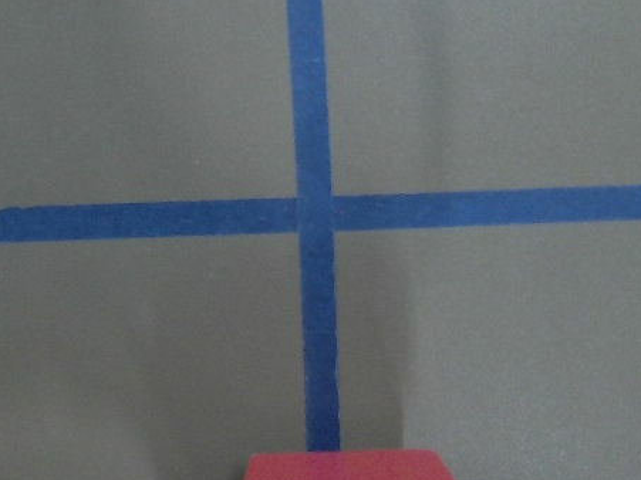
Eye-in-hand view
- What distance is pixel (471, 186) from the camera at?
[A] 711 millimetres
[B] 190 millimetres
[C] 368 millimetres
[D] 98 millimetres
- B
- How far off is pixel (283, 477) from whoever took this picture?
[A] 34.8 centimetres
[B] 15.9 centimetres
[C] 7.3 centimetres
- B
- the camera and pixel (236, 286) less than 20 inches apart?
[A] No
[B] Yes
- B
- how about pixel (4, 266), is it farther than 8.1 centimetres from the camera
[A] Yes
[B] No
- A
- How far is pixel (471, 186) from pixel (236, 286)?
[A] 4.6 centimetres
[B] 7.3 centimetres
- B
